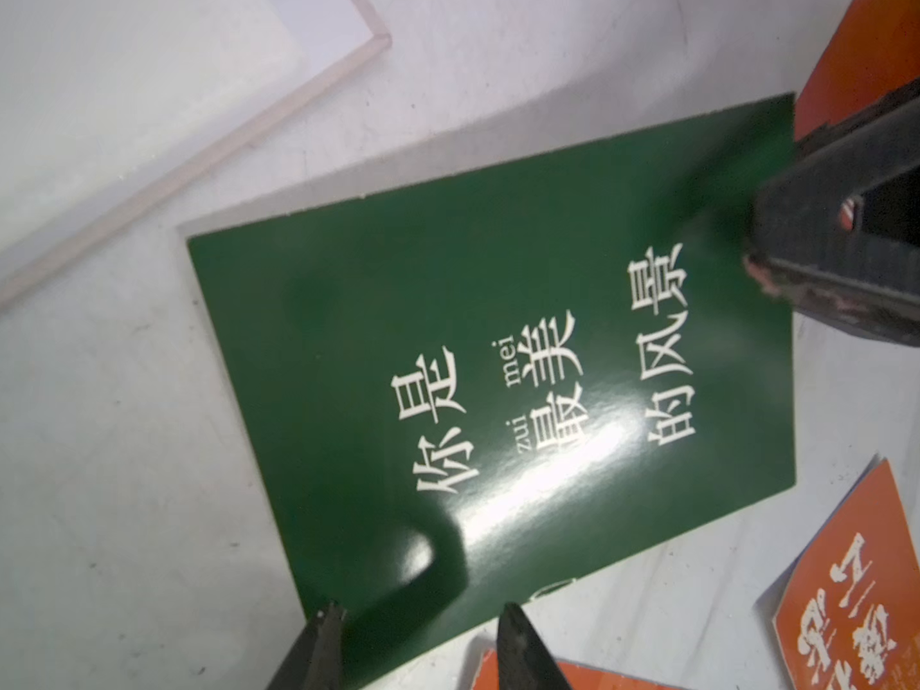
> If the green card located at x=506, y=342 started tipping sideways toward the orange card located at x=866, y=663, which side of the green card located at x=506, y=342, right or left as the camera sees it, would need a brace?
Right
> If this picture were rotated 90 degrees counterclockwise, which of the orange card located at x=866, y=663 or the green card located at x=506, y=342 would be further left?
The green card
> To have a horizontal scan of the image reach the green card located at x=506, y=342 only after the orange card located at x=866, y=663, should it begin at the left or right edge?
Right
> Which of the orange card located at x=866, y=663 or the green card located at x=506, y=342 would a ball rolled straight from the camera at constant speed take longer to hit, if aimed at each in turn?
The orange card
